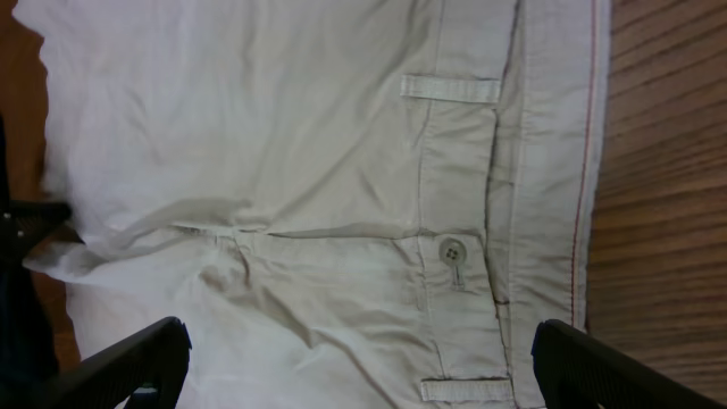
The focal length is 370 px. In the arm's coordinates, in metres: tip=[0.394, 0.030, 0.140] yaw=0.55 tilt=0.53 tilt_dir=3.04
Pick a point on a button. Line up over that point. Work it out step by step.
Button: at (453, 252)
Where the gripper would land: (463, 234)
Gap right in the image ≈ -0.005 m
Gap up in the image ≈ -0.012 m
Image right, in the arm's axes = (cos(yaw), sin(yaw)) = (cos(0.55), sin(0.55)) = (0.853, 0.523)
Image up, in the arm's axes = (-sin(yaw), cos(yaw)) = (-0.523, 0.853)
Move = gap right · image right + gap up · image up = -0.005 · (0.853, 0.523) + (-0.012) · (-0.523, 0.853) = (0.002, -0.013) m
New position = tip + move = (0.394, 0.030) + (0.002, -0.013) = (0.396, 0.017) m
Distance to move = √(0.002² + (-0.013)²) = 0.013 m
Lined up before the move (within 0.02 m)? 0.013 < 0.02, so yes
